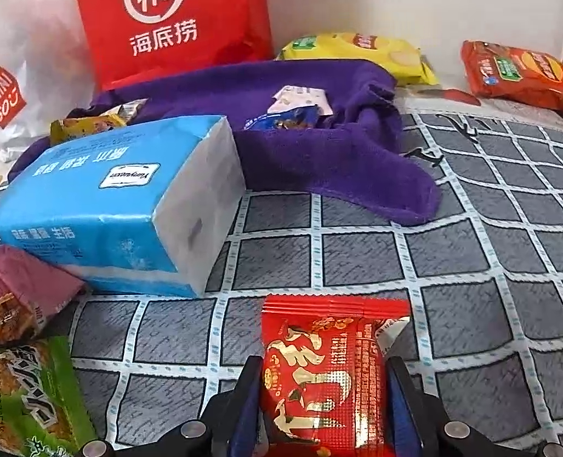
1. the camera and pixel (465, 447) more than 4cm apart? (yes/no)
Yes
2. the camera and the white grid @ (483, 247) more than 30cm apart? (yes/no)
No
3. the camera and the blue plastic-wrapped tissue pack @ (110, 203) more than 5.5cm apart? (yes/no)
Yes
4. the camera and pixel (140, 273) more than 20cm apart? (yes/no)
No
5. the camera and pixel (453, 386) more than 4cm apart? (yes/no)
Yes
